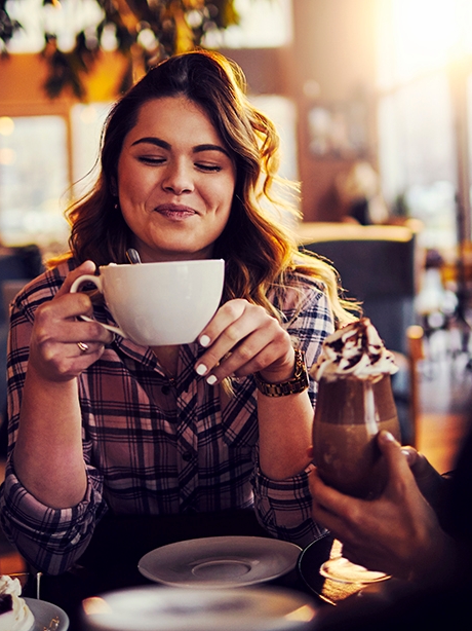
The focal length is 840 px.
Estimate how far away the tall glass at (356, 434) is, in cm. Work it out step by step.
Edge pixels: (354, 377), (354, 497)
Physical span ≈ 10.5 cm
Span in pixels = 497 - 377 = 120 px
Depth = focal length × physical span / span in pixels = 840 × 10.5 / 120 = 73.5 cm
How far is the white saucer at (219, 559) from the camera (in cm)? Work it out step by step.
Edge pixels: (138, 562), (297, 562)
Physical span ≈ 16.8 cm
Span in pixels = 297 - 138 = 159 px
Depth = focal length × physical span / span in pixels = 840 × 16.8 / 159 = 88.8 cm
